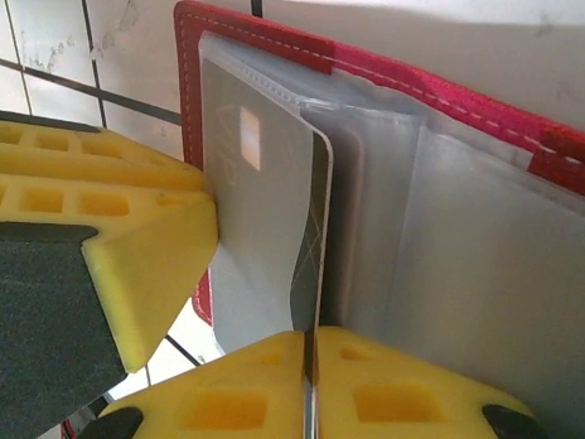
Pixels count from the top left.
**Question:** how much do we translate the arm in the plane normal to the approach direction to target the pale grey VIP credit card @ x=275, y=230
**Answer:** 0.3 inches left, 0.6 inches up.

**Question:** The pale grey VIP credit card @ x=275, y=230: how far in front of the fingers, along the direction the hand points?
1) 1.3 inches
2) 1.9 inches
3) 0.8 inches
**Answer:** 3

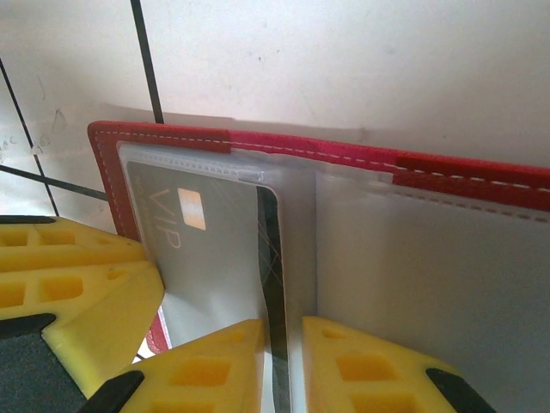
**Question:** how much do we translate the arm in the plane normal to the approach direction to target the dark card @ x=271, y=258
1) 0.1 inches left, 0.9 inches down
2) 0.1 inches left, 0.9 inches up
**Answer:** 2

**Question:** The VIP card @ x=203, y=249: how far in front of the fingers, along the direction the hand points?
**Answer:** 0.6 inches.

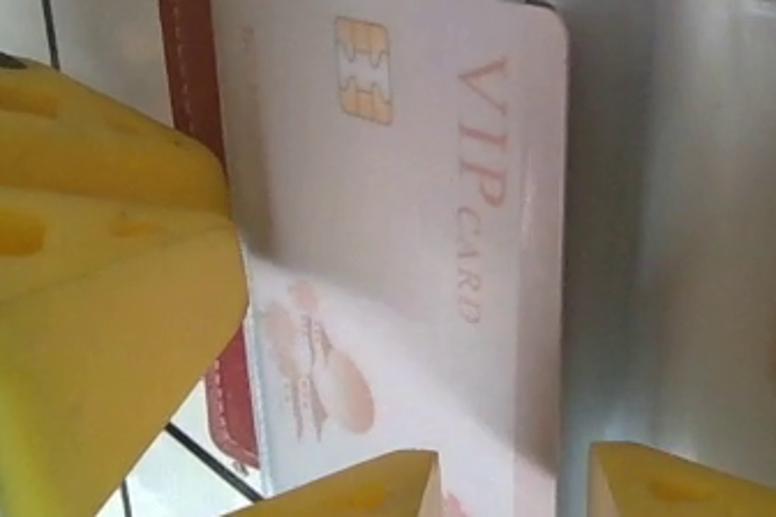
**Question:** how much do we translate the arm in the plane normal to the approach direction to target the VIP card @ x=414, y=264
**Answer:** 0.4 inches left, 0.6 inches up.

**Question:** The VIP card @ x=414, y=264: how far in front of the fingers, along the direction the hand points?
**Answer:** 0.8 inches.

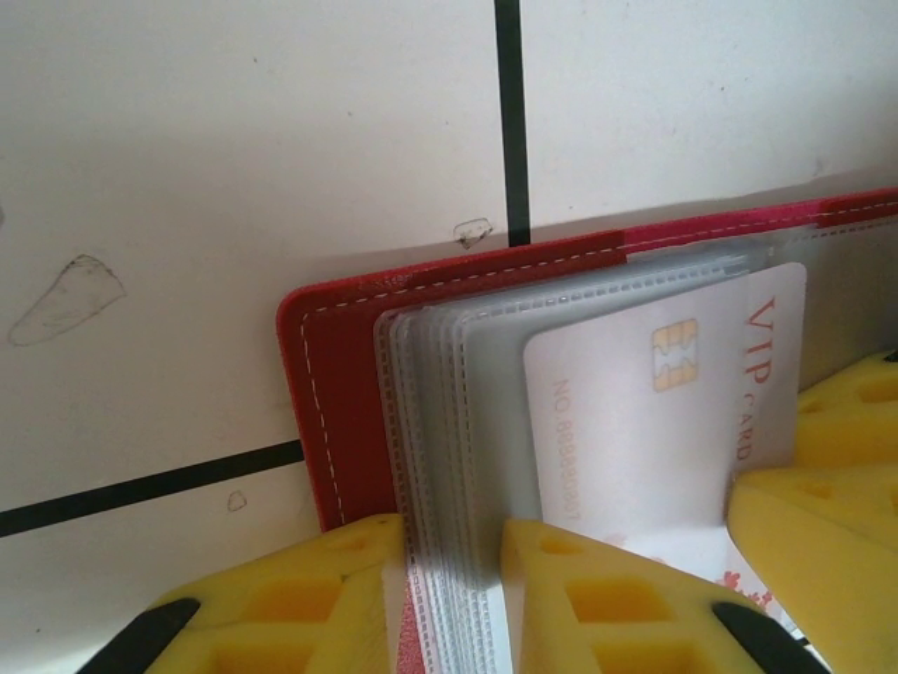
**Question:** how much do we translate the arm in the plane normal to the approach direction to target the red stitched card holder @ x=337, y=421
1) 0.7 inches left, 0.9 inches down
2) 0.7 inches left, 0.9 inches up
**Answer:** 2

